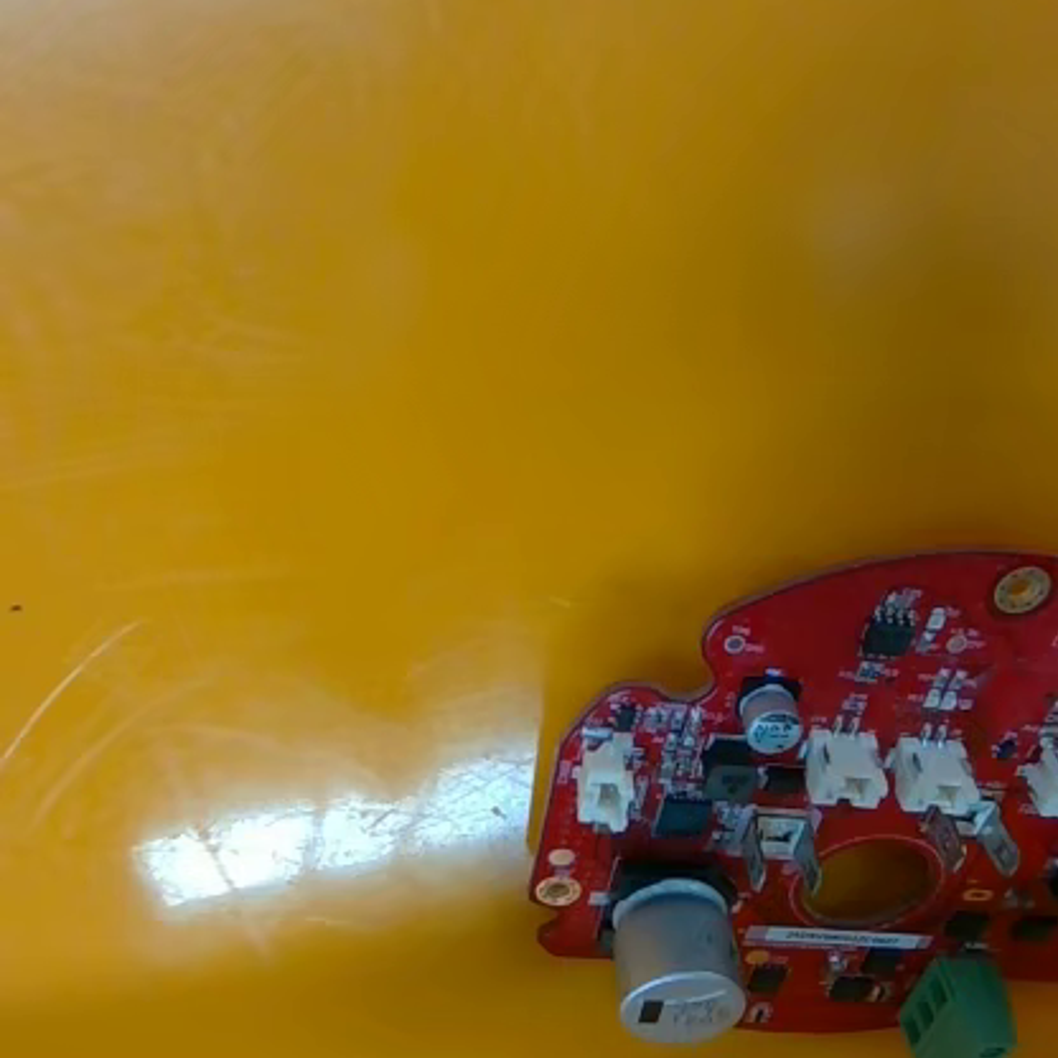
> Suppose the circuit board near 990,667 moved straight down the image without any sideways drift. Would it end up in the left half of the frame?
No
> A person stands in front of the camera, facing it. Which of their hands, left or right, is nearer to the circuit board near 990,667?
Left
